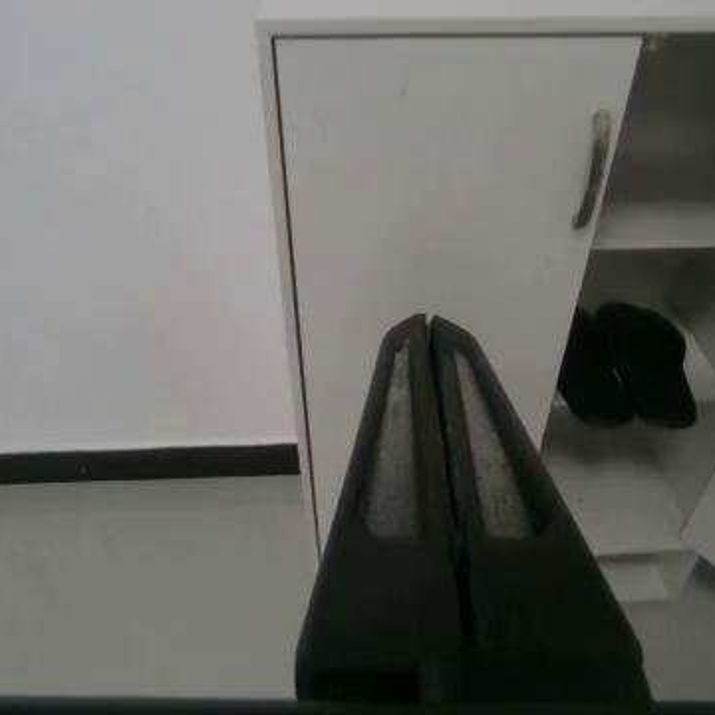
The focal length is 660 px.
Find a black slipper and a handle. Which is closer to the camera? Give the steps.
Black slipper: at (648, 346), depth ≈ 82.7 cm
Handle: at (600, 116), depth ≈ 47.8 cm
Comparison: 47.8 < 82.7
Closer to the camera: handle
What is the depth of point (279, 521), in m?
1.100
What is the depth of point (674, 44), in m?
0.738
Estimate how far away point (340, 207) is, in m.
0.509
